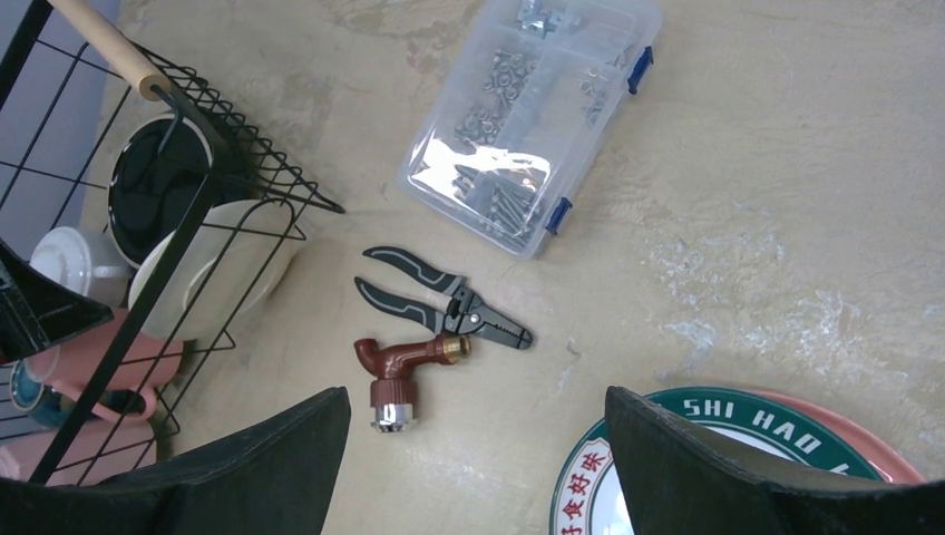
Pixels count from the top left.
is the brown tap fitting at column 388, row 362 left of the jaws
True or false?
True

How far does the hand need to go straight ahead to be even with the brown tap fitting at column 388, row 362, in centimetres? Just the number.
16.9

